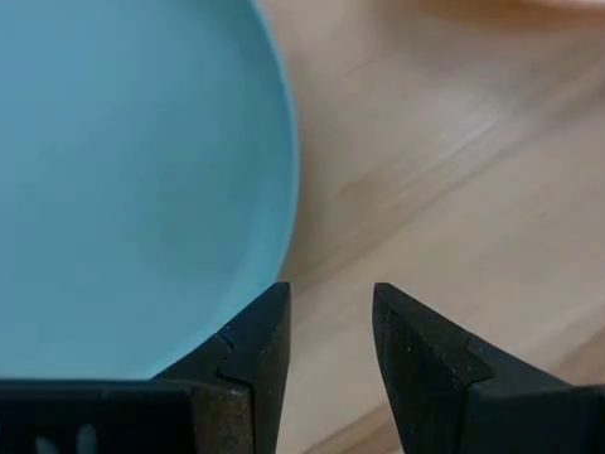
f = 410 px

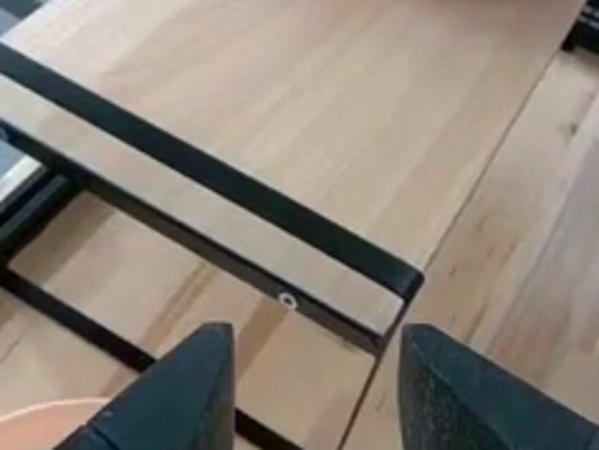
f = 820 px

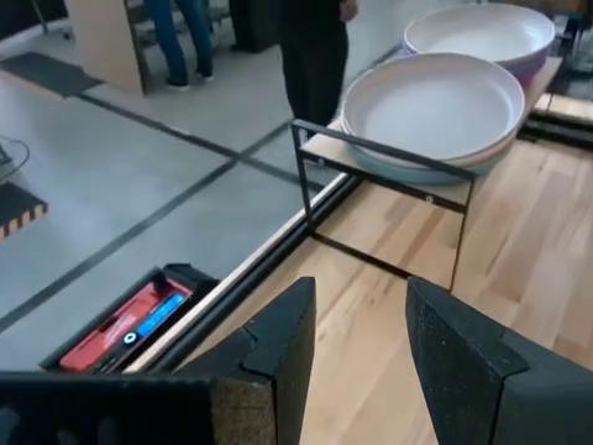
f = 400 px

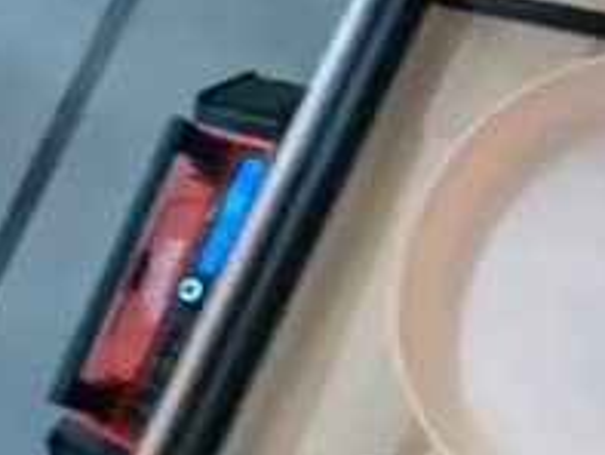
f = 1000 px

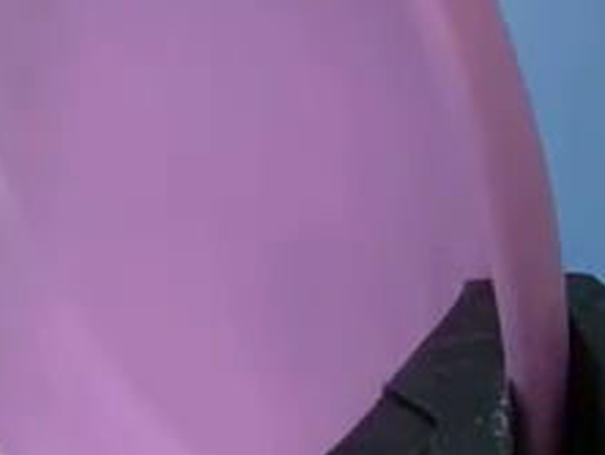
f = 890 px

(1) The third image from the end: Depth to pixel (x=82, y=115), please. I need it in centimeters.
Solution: 304.1
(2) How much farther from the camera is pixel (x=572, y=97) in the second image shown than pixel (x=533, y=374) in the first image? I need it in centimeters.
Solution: 53.0
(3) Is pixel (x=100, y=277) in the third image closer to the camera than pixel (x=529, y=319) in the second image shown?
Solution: no
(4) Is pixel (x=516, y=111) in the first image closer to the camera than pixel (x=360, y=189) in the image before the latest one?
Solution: yes
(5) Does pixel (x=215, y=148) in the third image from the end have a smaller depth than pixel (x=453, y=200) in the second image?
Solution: no
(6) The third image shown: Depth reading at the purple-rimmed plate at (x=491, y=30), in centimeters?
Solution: 57.4
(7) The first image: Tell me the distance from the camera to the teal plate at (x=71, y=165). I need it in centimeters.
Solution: 13.6
